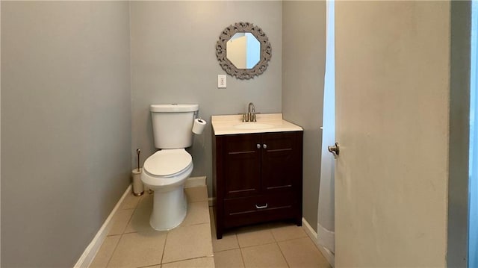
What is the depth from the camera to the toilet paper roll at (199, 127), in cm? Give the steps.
Edge pixels: (201, 118), (196, 134)
True size across the line of sight ~ 14.2 cm
Apparent size = sqrt((201 - 196)**2 + (134 - 118)**2) = 17 px
Focal length ~ 230 px
Depth = focal length * true size / apparent size = 230 * 14.2 / 17 = 192.1 cm
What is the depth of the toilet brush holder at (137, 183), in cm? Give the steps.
Edge pixels: (137, 168), (138, 196)
True size across the line of sight ~ 25.8 cm
Apparent size = sqrt((138 - 137)**2 + (196 - 168)**2) = 28 px
Depth = focal length * true size / apparent size = 230 * 25.8 / 28 = 211.9 cm
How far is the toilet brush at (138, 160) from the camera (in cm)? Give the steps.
Edge pixels: (138, 148), (138, 171)
True size across the line of sight ~ 22.1 cm
Apparent size = 171 - 148 = 23 px
Depth = focal length * true size / apparent size = 230 * 22.1 / 23 = 221.0 cm
